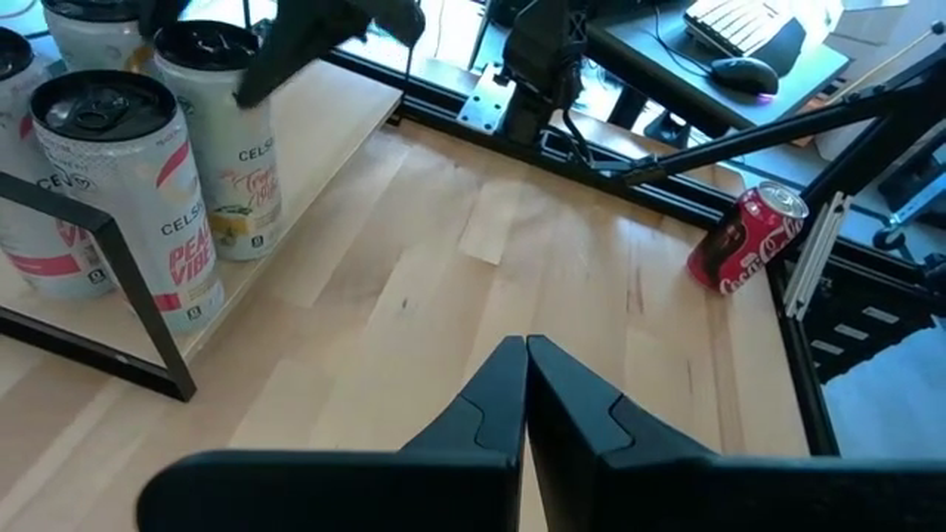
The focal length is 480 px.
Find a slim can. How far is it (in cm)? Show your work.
Location: (763, 222)
Edges: (700, 283), (791, 192)
Size in pixels = √((791 - 700)² + (283 - 192)²) = 129 px
Physical size ≈ 12.9 cm
Distance from the camera = focal length · physical size / size in pixels = 480 · 12.9 / 129 = 48.0 cm
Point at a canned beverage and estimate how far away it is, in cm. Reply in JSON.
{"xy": [107, 113], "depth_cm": 21.1}
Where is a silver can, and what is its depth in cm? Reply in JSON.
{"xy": [93, 24], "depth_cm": 24.9}
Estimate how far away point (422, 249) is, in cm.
47.7
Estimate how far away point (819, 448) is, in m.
0.443
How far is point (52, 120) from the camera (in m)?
0.200
